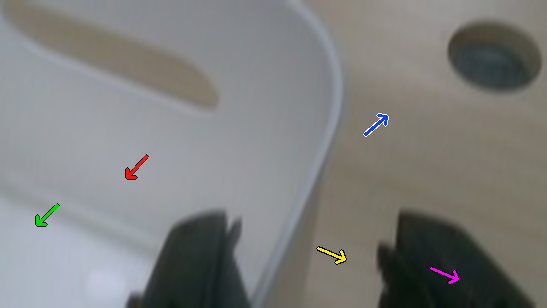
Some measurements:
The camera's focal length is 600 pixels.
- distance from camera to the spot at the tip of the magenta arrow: 7.8 centimeters
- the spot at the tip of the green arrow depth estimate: 27.0 centimeters
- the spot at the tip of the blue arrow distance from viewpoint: 31.0 centimeters
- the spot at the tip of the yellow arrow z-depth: 26.7 centimeters
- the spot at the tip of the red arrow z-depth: 25.2 centimeters
